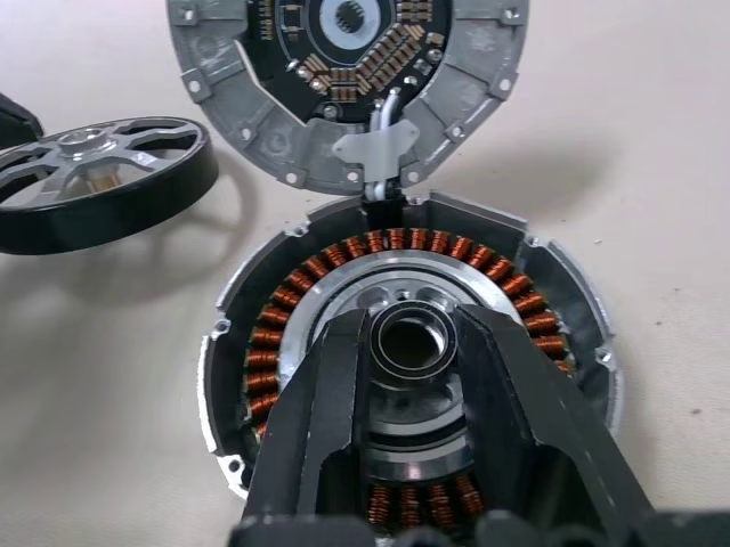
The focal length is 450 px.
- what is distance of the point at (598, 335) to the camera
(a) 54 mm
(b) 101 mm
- (b)
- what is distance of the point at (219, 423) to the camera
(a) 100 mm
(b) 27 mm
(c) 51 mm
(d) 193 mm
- (a)
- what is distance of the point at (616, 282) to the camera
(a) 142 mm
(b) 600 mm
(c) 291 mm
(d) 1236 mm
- (a)
